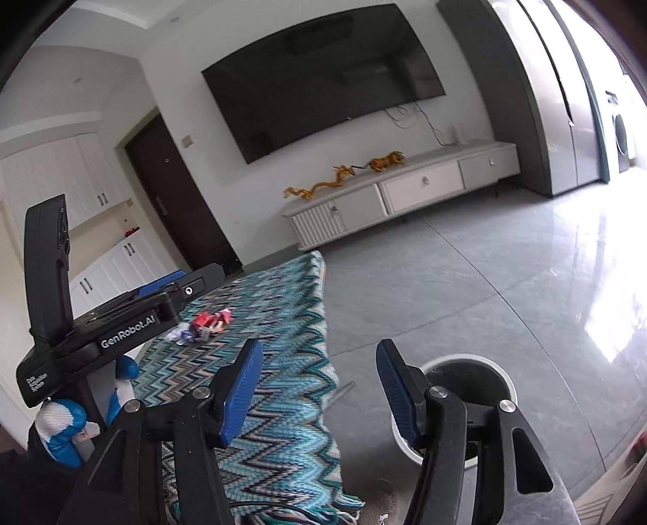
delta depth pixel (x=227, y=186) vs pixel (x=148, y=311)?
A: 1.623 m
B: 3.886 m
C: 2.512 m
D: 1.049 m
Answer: A
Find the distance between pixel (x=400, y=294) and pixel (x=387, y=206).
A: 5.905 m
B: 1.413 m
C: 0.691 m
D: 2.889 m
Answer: C
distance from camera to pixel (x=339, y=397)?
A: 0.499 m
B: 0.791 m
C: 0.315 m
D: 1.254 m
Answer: B
